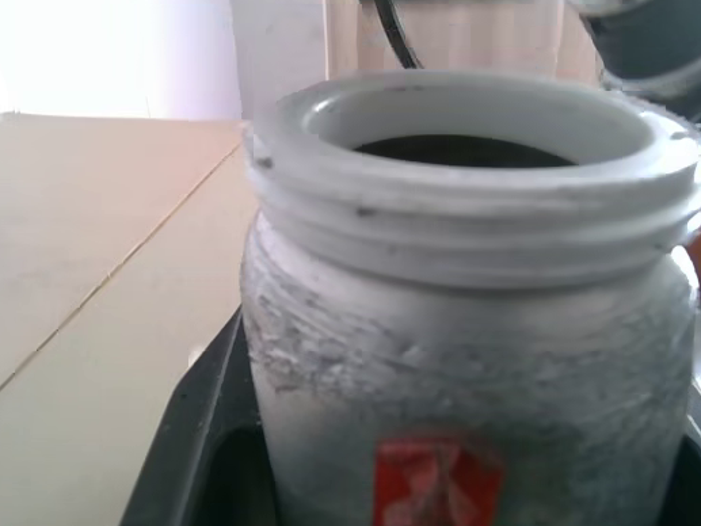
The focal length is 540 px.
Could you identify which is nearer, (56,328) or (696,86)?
(696,86)

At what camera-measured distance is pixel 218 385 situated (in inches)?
2.60

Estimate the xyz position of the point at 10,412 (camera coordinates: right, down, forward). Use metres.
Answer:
(-0.177, 0.078, 0.282)

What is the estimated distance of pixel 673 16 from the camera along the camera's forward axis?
0.637 feet

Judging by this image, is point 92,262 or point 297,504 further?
point 92,262

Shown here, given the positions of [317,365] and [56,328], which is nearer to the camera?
[317,365]

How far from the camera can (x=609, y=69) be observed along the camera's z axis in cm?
23.0

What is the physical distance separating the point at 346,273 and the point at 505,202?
0.057 ft

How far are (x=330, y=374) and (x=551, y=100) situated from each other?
0.134ft

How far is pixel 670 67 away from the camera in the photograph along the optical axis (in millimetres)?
209

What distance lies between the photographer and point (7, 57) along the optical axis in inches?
30.26

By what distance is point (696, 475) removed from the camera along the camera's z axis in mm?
63

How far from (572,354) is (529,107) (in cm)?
3.0

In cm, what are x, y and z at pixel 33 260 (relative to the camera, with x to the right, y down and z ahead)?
(-23.9, -0.2, 40.5)

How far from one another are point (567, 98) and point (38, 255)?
1.444 feet

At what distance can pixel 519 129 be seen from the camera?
66mm

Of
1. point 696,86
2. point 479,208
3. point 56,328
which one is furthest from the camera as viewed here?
point 56,328

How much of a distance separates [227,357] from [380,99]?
38 millimetres

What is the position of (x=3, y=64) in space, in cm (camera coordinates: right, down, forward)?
(-50.1, -28.7, 76.3)

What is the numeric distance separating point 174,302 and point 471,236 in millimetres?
341

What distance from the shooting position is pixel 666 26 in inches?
7.76

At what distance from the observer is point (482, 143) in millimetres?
69

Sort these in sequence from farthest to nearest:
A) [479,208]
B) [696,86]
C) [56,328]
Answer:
[56,328]
[696,86]
[479,208]
